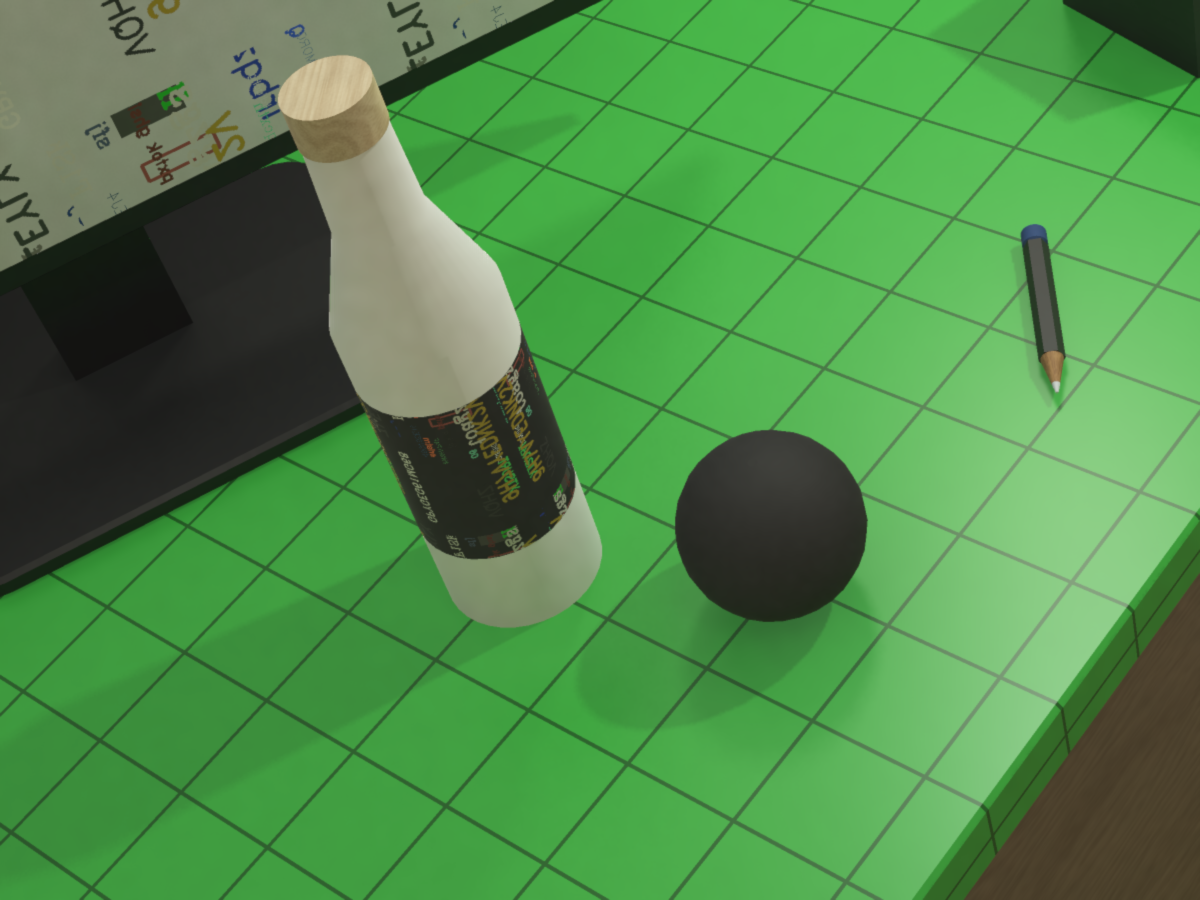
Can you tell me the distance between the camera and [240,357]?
0.97 m

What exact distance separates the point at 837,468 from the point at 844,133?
24.2 centimetres

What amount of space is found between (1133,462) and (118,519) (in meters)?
0.39

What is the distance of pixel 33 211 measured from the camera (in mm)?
915

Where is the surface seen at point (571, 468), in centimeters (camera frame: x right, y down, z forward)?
(-1.0, 0.7, 83.3)

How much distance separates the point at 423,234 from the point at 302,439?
0.22 m

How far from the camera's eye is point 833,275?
3.061 ft

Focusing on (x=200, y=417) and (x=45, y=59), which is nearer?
(x=45, y=59)

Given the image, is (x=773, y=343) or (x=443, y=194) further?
(x=443, y=194)

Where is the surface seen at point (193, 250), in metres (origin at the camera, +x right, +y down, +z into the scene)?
(-0.179, -0.088, 1.026)

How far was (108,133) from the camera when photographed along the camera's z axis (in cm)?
90.8

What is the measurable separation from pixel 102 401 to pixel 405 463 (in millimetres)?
231

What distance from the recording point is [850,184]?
96.7cm

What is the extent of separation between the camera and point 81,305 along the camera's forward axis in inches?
37.95

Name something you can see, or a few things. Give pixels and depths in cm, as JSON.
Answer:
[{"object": "pencil", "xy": [1043, 302], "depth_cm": 88.2}, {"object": "ball", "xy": [771, 525], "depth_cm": 77.6}]

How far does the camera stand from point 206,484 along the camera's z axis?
3.053 ft

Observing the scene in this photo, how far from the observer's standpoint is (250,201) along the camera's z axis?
1040 mm

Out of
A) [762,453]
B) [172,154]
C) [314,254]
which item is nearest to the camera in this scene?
[762,453]
